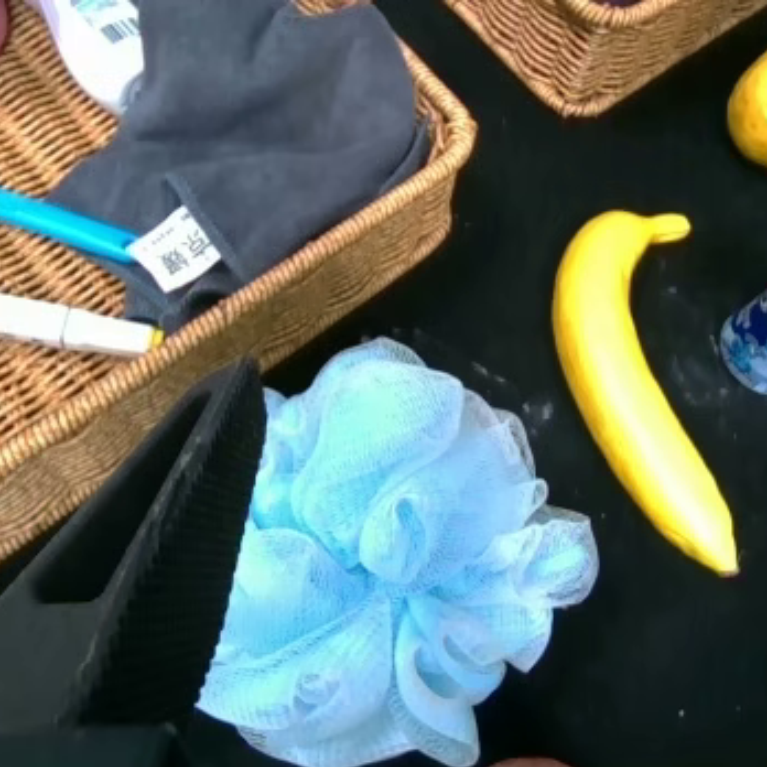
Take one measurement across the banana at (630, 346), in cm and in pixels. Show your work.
Actual size ~ 15.5 cm
Endpoints: (611, 212), (657, 528)
Size in the image = sqrt((657 - 611)**2 + (528 - 212)**2) = 319 px
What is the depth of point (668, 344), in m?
0.36
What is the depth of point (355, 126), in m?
0.30
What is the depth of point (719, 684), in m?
0.30
